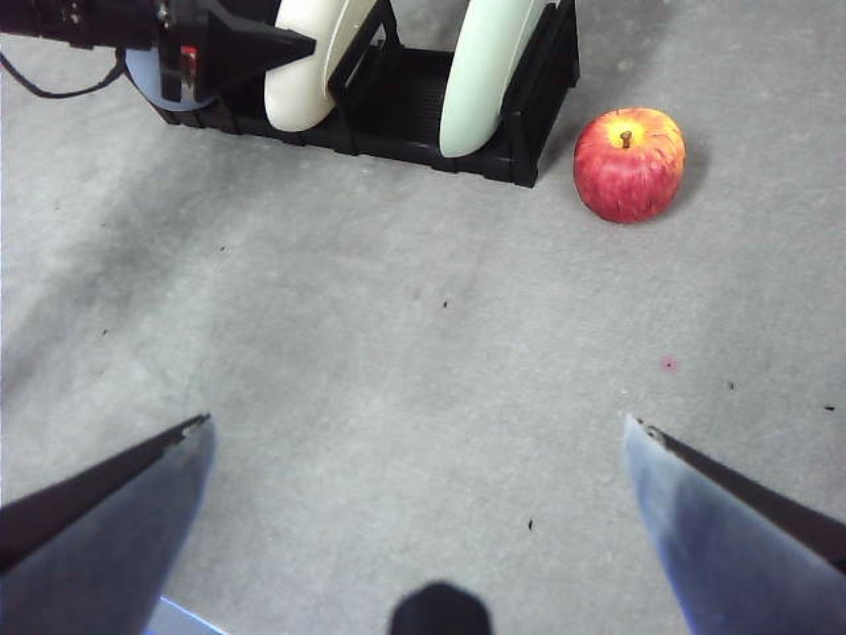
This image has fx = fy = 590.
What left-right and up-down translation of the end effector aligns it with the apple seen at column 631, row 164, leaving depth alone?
right 12.5 centimetres / up 2.5 centimetres
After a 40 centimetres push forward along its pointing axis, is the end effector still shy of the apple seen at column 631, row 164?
no
